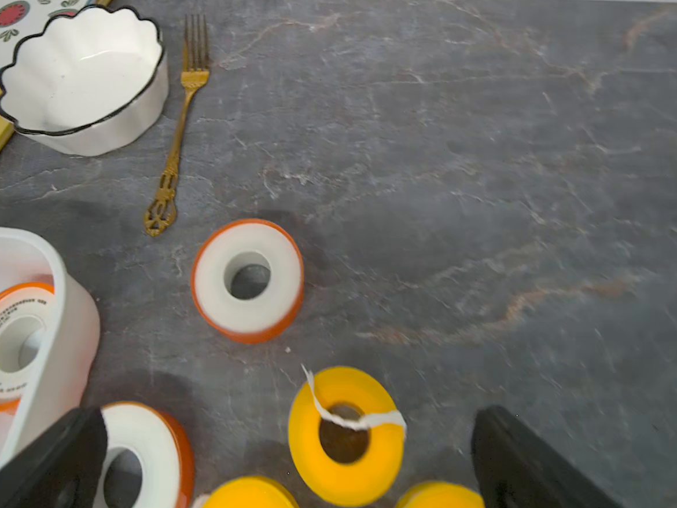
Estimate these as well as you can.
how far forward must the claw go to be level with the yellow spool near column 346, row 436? 78 millimeters.
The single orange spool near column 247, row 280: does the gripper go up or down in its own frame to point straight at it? Down.
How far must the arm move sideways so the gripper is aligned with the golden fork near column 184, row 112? Left by 92 millimeters.
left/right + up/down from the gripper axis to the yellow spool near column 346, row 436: Right by 32 millimeters / down by 118 millimeters.
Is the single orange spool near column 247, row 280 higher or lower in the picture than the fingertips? Higher.
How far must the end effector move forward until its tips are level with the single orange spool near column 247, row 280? 156 millimeters.
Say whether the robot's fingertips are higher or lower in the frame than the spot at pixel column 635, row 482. Higher.
